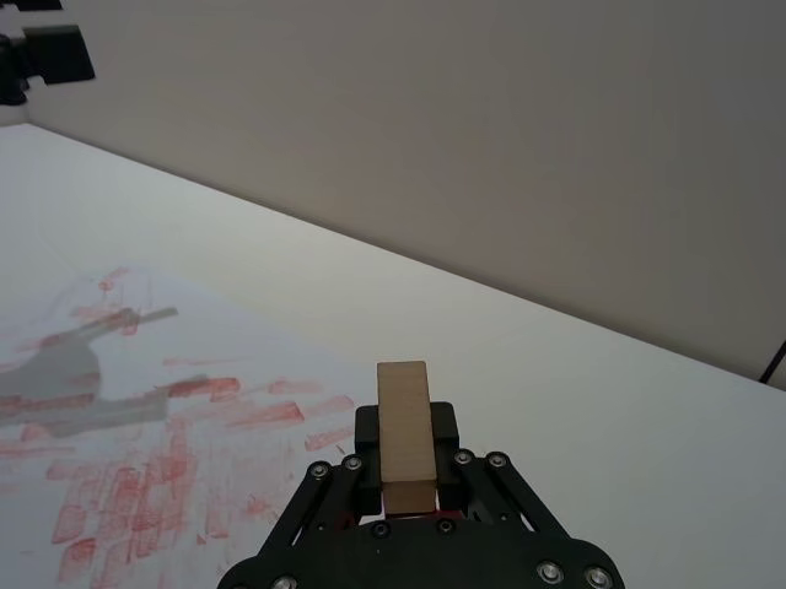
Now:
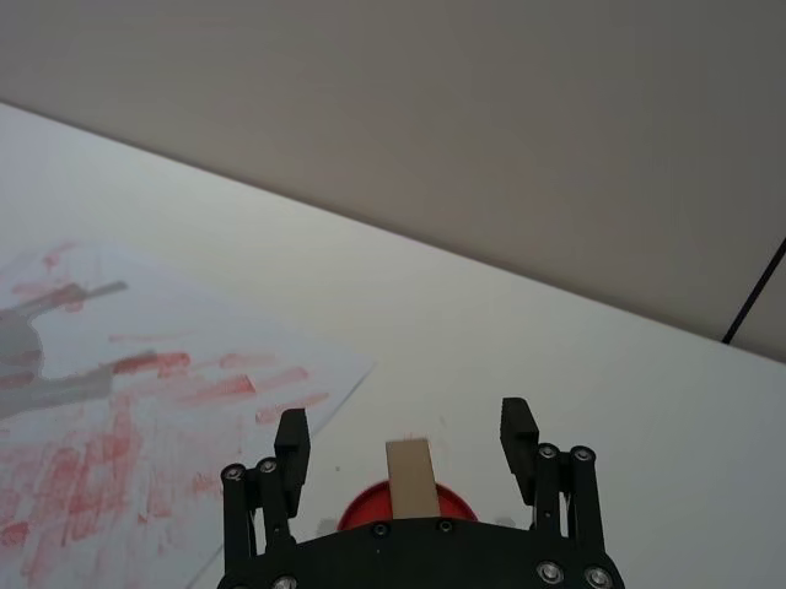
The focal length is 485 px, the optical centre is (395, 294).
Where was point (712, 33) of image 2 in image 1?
[748, 84]
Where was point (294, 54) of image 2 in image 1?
[339, 95]
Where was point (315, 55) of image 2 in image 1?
[359, 96]
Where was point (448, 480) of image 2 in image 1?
hidden
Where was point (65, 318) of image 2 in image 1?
[121, 341]
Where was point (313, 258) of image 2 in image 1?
[353, 288]
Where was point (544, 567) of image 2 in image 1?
on the gripper
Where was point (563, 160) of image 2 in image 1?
[598, 199]
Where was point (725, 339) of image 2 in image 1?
[762, 378]
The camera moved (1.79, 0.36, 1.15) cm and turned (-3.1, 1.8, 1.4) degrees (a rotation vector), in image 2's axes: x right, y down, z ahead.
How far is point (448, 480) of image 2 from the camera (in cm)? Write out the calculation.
Same point in image 1: hidden, so can't triangulate
Depth by eye ≈ 23.6 cm
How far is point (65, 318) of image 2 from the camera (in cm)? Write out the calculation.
Same point in image 1: (121, 341)
Lens distortion: small
Corrected for the turn = (121, 341) rotated by (3.1, -1.8, -1.4) degrees = (103, 322)
Disparity in x = 103 - 65 = 38 px
Pixels from centre = 103 - 395 = -292 px
Depth = (focal length * move right - pixels from centre * move ahead) / disparity = (485 * 1.79 - (-292) * 1.15) / 38 = (868.15 - (-335.8)) / 38 = 1203.95 / 38 = 31.7 cm
